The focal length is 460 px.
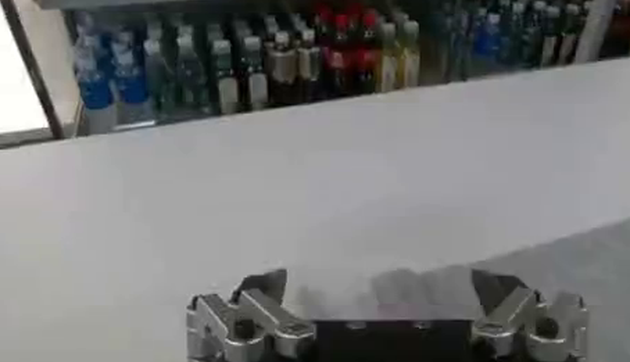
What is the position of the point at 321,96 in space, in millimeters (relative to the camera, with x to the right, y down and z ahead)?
(19, -225, 1213)

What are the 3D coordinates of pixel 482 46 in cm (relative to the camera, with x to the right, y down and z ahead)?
(48.6, -39.0, 127.8)

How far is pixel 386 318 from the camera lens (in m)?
0.23

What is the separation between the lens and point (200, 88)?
1124 mm

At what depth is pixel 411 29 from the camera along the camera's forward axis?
1197 mm

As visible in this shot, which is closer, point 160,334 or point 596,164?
point 160,334

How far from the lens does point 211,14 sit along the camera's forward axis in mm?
1219

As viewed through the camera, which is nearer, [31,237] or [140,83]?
[31,237]

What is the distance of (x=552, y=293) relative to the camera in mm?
235

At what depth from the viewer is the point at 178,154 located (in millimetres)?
347

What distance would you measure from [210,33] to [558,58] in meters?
1.07

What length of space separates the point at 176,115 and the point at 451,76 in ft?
2.37

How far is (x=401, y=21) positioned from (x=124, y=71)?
71.1 centimetres

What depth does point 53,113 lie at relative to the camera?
983 millimetres

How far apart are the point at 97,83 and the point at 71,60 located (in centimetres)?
16.7

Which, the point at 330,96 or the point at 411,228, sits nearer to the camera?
the point at 411,228

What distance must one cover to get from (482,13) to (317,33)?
1.672 feet

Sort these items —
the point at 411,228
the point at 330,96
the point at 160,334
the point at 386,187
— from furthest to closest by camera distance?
the point at 330,96 > the point at 386,187 > the point at 411,228 > the point at 160,334

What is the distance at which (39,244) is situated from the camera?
0.28m

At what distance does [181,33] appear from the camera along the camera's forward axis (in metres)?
1.10

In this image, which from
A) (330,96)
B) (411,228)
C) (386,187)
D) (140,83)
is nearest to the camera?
(411,228)

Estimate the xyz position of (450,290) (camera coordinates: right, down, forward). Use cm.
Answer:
(7.2, 5.8, 24.0)

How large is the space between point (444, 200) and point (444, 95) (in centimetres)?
15.8
